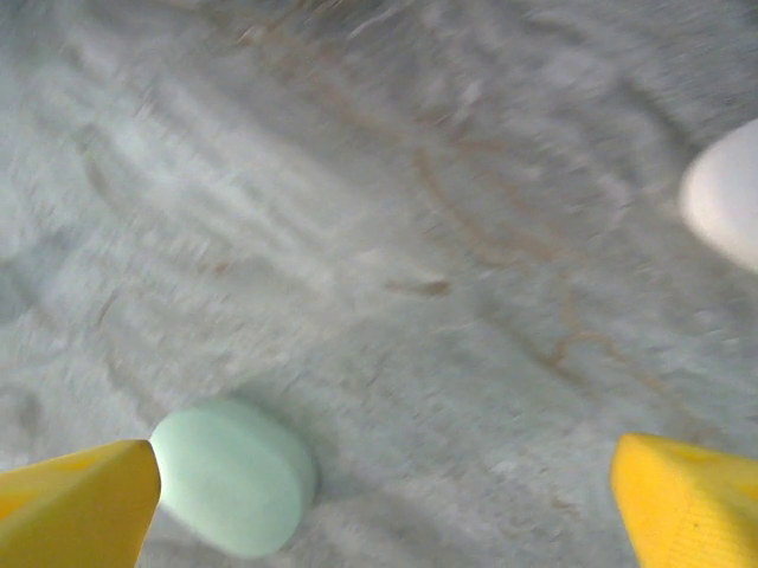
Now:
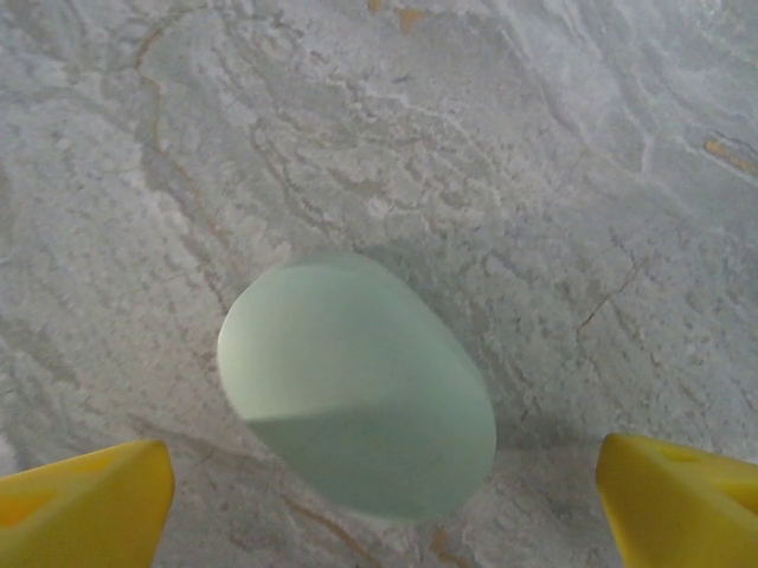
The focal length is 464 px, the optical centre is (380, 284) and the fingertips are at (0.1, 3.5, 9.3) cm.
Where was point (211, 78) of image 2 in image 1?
[135, 324]
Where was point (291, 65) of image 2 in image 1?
[170, 308]
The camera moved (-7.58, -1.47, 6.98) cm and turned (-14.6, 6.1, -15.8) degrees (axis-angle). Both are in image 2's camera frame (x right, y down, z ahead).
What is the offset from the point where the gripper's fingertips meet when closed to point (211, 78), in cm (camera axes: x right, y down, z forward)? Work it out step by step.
Match in image 1: (135, 324)
Lens distortion: small
With the camera's turn undone = (135, 324) rotated by (14.6, -6.1, 15.8) degrees = (75, 122)
Shift in x = 75 − 211 = -136 px
Pixels from centre = 75 − 380 = -305 px
Depth = (focal length × move right − pixels from centre × move ahead) / shift = (464 × (-7.58) − (-305) × 6.98) / (-136) = (-3517.12 − (-2128.9)) / (-136) = -1388.22 / (-136) = 10.2 cm
Right of the camera = (x − centre x) × depth / focal length = (211 − 380) × 10.2 / 464 = -3.7 cm
Down from the camera = (y − centre y) × depth / focal length = (78 − 284) × 10.2 / 464 = -4.5 cm
Offset = (right, down, depth) − fingertips = (-3.7, -4.5, 10.2) − (0.1, 3.5, 9.3) = (-3.8, -8.0, 0.9) cm
Between the fingers? no
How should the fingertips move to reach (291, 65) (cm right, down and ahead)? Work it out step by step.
Match in image 1: (170, 308)
Lens distortion: small
With the camera's turn undone = (170, 308) rotated by (14.6, -6.1, 15.8) degrees = (117, 116)
Shift in x = 117 − 291 = -174 px
Pixels from centre = 117 − 380 = -263 px
Depth = (focal length × move right − pixels from centre × move ahead) / shift = (464 × (-7.58) − (-263) × 6.98) / (-174) = (-3517.12 − (-1835.74)) / (-174) = -1681.38 / (-174) = 9.7 cm
Right of the camera = (x − centre x) × depth / focal length = (291 − 380) × 9.7 / 464 = -1.9 cm
Down from the camera = (y − centre y) × depth / focal length = (65 − 284) × 9.7 / 464 = -4.6 cm
Offset = (right, down, depth) − fingertips = (-1.9, -4.6, 9.7) − (0.1, 3.5, 9.3) = (-2.0, -8.1, 0.4) cm
Between the fingers? no
